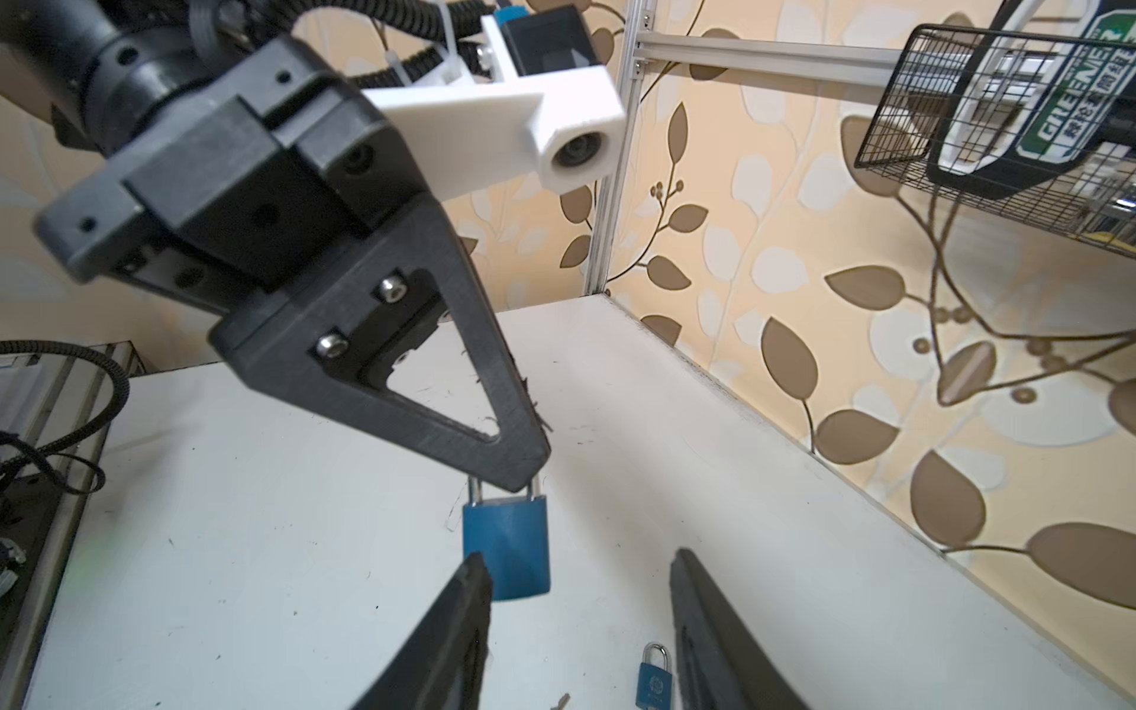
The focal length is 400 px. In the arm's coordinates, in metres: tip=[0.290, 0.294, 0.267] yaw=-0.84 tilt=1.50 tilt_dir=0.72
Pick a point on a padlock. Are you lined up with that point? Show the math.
Padlock: pixel (503, 523)
Spot straight below the gripper: below the picture
Offset right in the picture ≈ -0.020 m
Offset up in the picture ≈ 0.017 m
Picture right, in the arm's axes = (cos(yaw), sin(yaw)) = (cos(-0.84), sin(-0.84)) = (0.667, -0.745)
Picture up, in the arm's axes = (-sin(yaw), cos(yaw)) = (0.745, 0.667)
Move = offset right × picture right + offset up × picture up = -0.020 × (0.667, -0.745) + 0.017 × (0.745, 0.667) = (-0.001, 0.026) m
Target = tip + move = (0.290, 0.294) + (-0.001, 0.026) = (0.289, 0.320) m
Distance to move = √((-0.001)² + 0.026²) = 0.026 m
Lined up (within 0.02 m)? 0.026 ≥ 0.02, so no
